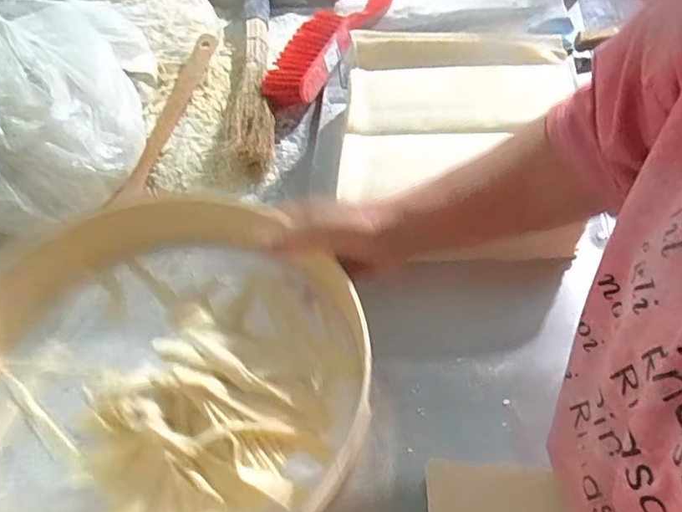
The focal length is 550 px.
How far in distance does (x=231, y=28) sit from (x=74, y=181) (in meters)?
0.42

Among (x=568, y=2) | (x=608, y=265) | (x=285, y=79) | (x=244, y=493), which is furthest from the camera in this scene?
(x=568, y=2)

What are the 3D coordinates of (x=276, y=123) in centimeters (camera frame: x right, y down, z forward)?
(-8.5, -18.1, 78.3)

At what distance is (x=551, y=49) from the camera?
2.163 ft

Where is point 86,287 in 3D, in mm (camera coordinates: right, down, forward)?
(-210, 27, 487)

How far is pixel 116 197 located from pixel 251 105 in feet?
0.69

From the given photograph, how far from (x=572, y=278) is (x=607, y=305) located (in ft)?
0.91

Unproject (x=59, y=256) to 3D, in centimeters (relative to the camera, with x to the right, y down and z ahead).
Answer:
(-22.1, 0.1, 46.7)

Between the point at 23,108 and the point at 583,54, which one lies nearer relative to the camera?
the point at 23,108

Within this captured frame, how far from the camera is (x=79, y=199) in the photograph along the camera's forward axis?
0.70 meters

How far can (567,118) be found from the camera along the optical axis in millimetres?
392

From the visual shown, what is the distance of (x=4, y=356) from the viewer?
45.3 cm

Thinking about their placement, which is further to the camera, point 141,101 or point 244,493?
point 141,101

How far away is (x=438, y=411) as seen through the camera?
0.53 metres

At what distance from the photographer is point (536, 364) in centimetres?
53.1

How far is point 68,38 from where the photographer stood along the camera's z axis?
739 mm

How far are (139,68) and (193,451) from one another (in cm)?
61.4

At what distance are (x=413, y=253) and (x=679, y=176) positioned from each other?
8.79 inches

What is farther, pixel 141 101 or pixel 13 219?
pixel 141 101

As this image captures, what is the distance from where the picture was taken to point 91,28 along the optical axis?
2.544 ft

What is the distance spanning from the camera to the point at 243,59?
0.87m

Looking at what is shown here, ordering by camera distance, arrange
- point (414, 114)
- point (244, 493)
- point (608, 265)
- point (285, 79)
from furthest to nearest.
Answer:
point (285, 79), point (414, 114), point (244, 493), point (608, 265)

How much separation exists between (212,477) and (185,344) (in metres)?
0.10
